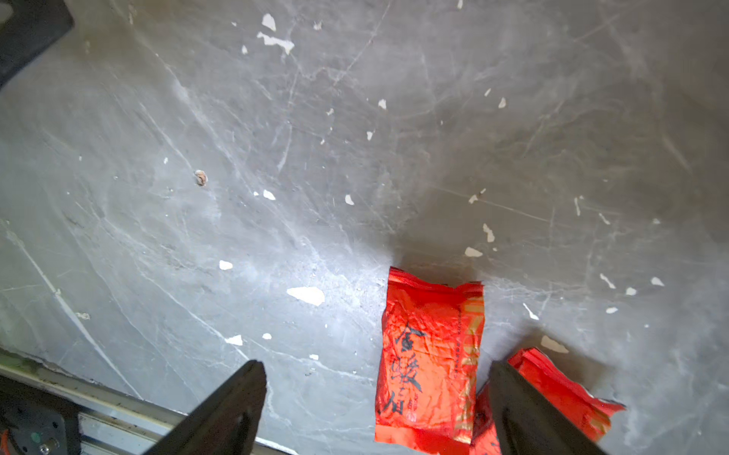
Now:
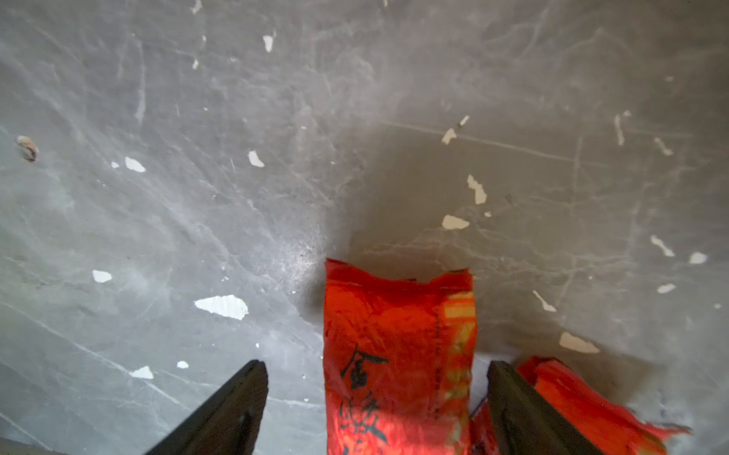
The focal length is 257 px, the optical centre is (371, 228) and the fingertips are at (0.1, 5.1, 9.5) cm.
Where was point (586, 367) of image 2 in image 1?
[559, 363]
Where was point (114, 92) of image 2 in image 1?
[267, 151]
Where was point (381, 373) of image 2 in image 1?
[422, 343]
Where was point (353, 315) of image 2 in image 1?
[405, 304]
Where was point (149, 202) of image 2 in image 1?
[272, 219]
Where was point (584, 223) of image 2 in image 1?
[556, 261]
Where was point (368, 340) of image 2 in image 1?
[413, 321]
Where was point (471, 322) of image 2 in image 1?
[481, 316]
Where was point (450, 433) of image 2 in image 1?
[463, 389]
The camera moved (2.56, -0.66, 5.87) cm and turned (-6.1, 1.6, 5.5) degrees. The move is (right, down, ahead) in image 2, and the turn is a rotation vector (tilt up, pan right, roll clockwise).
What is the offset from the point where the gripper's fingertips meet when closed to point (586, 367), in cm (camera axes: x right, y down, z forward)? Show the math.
In image 1: (559, 363)
Lens distortion: small
Without the rotation = (559, 363) rotated by (6.1, -1.6, -5.5) degrees = (550, 311)
Disparity in y = 311 - 367 = -56 px
Pixels from centre = 311 - 228 = 83 px
Depth = (focal length * move down - pixels from centre * move ahead) / disparity = (257 * (-0.66) - 83 * 5.87) / (-56) = (-169.62 - 487.21) / (-56) = -656.83 / (-56) = 11.7 cm
Right of the camera ≈ 9.8 cm
Down from the camera ≈ 6.0 cm
Offset = (right, down, depth) - fingertips = (9.8, 6.0, 11.7) - (0.1, 5.1, 9.5) = (9.7, 0.9, 2.2) cm
Between the fingers? no
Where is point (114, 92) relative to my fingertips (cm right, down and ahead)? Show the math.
In image 1: (267, 151)
Lens distortion: small
Without the rotation = (267, 151) rotated by (6.1, -1.6, -5.5) degrees = (246, 130)
Disparity in x = 246 - 114 = 132 px
Pixels from centre = 246 - 371 = -125 px
Depth = (focal length * move right - pixels from centre * move ahead) / disparity = (257 * 2.56 - (-125) * 5.87) / 132 = (657.92 - (-733.75)) / 132 = 1391.67 / 132 = 10.5 cm
Right of the camera ≈ -10.6 cm
Down from the camera ≈ -5.2 cm
Offset = (right, down, depth) - fingertips = (-10.6, -5.2, 10.5) - (0.1, 5.1, 9.5) = (-10.7, -10.3, 1.0) cm
Between the fingers? no
